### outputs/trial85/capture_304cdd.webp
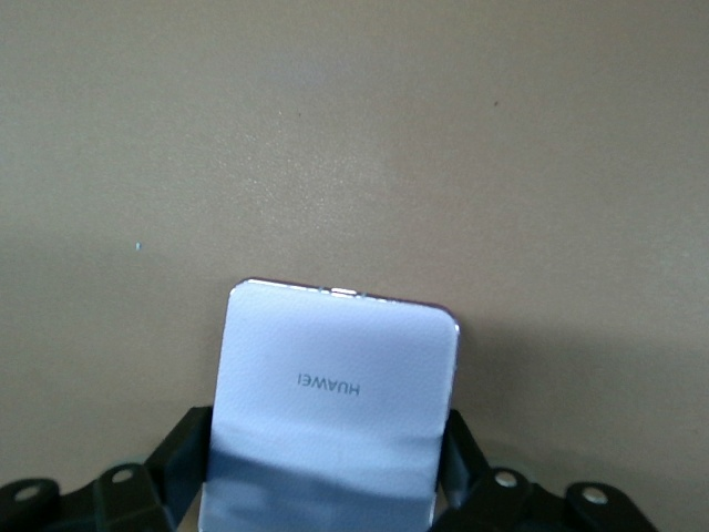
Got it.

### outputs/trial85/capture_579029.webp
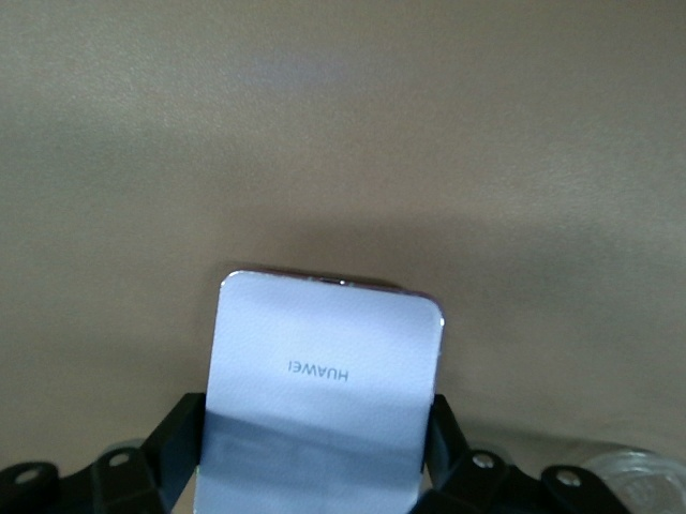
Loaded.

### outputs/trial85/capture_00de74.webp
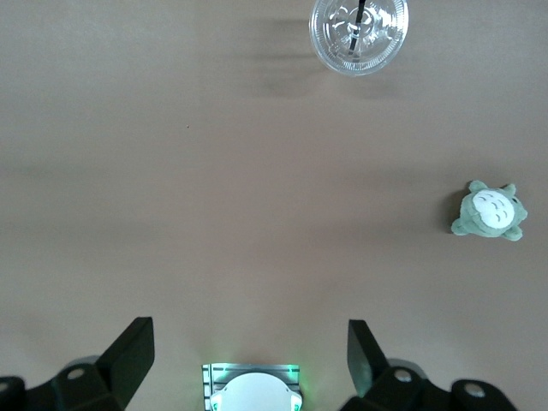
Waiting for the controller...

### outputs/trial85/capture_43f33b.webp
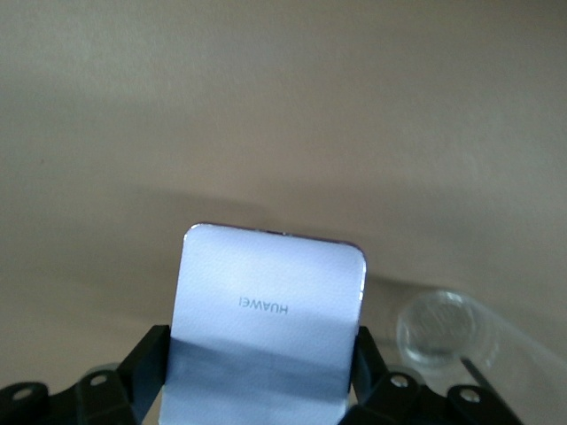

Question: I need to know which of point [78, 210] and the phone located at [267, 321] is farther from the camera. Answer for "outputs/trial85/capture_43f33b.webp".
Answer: point [78, 210]

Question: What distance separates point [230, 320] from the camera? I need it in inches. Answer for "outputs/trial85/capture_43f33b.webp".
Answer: approx. 5 in

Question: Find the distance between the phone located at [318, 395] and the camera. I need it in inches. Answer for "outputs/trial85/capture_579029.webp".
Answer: approx. 5 in

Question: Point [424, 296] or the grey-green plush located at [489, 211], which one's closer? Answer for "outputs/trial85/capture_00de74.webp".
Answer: the grey-green plush located at [489, 211]

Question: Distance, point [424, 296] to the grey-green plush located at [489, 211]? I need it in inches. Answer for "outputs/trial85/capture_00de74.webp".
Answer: approx. 8 in

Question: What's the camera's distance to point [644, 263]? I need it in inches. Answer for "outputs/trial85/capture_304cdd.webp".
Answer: approx. 6 in

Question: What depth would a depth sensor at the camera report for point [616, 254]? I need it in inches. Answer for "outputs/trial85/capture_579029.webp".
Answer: approx. 6 in

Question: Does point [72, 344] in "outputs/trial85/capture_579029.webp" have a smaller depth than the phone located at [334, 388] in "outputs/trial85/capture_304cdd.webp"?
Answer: no

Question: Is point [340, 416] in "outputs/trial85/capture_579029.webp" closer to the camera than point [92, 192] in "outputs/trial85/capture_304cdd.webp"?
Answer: yes

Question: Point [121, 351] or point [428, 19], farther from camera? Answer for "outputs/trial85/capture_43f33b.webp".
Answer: point [121, 351]

